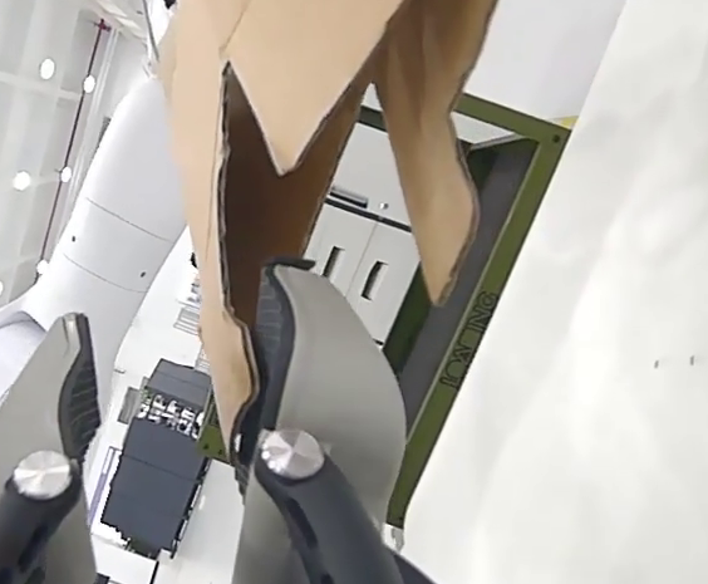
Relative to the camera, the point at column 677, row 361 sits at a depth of 34 cm.
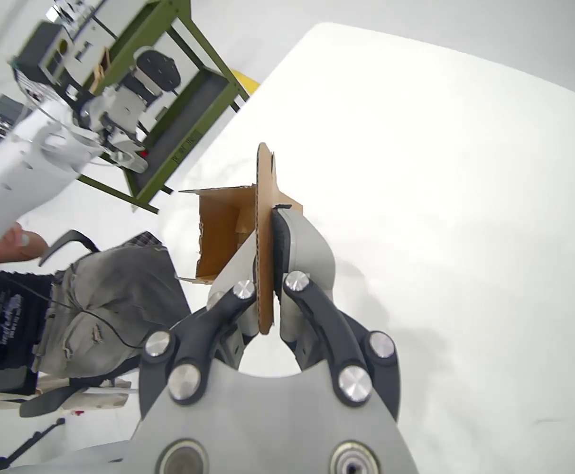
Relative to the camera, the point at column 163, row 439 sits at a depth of 5 cm.
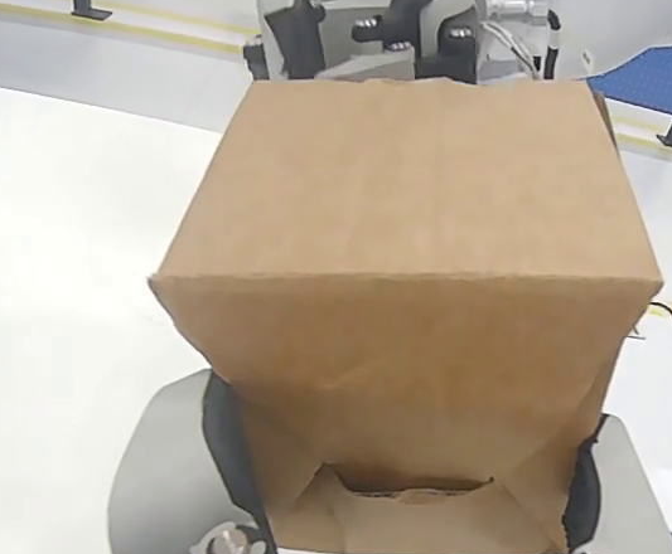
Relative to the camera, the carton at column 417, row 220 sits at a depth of 10 cm.
